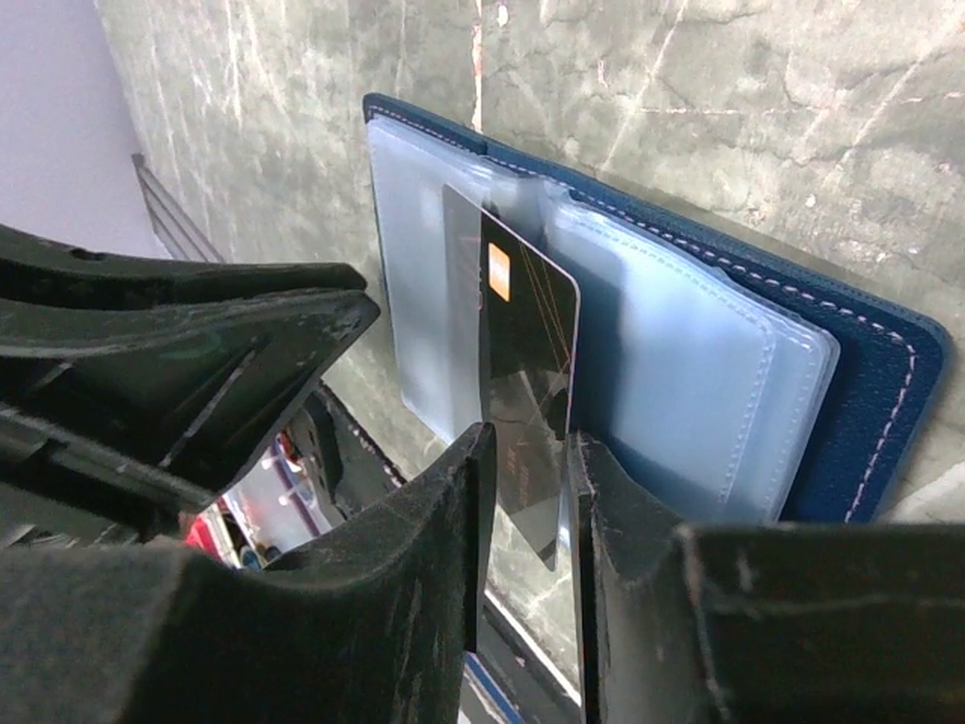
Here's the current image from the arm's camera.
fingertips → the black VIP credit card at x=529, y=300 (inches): 1.3
